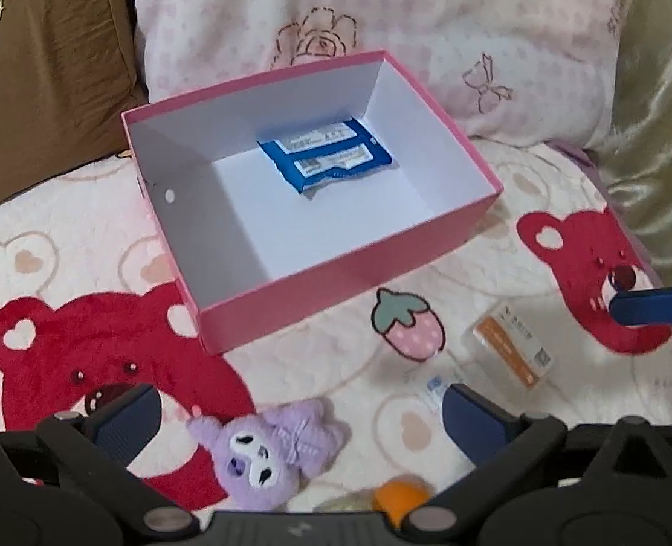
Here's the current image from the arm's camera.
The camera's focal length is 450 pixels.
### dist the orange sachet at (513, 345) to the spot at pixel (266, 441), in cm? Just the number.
23.6

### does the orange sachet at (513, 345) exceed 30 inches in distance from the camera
No

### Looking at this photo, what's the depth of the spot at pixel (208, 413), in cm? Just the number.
34.6

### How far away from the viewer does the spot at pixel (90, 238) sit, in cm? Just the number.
39.5

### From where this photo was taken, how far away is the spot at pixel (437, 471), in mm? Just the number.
354

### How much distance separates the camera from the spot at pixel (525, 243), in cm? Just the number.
48.4

